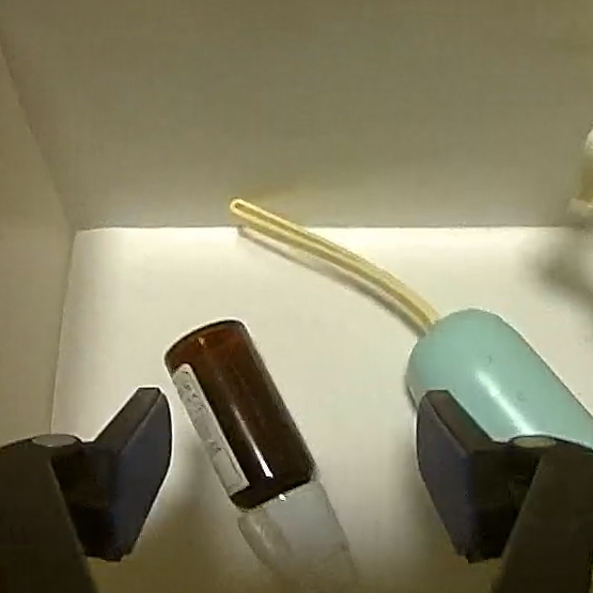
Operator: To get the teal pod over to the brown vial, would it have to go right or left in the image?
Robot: Left.
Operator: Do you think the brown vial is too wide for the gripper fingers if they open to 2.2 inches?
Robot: No.
